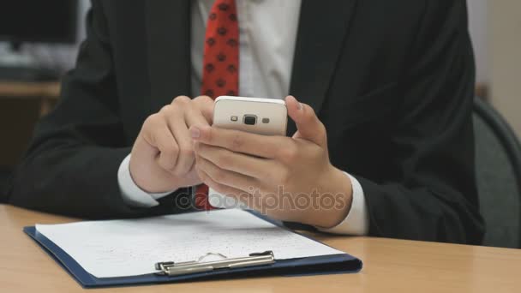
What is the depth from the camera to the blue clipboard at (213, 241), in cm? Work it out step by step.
Edges: (24, 229), (361, 267)
True span across the line of sight ~ 27.7 cm
Span in pixels = sqrt((361 - 24)**2 + (267 - 229)**2) = 339 px
Focal length ~ 1310 px
Distance = focal length * true span / span in pixels = 1310 * 27.7 / 339 = 107.0 cm
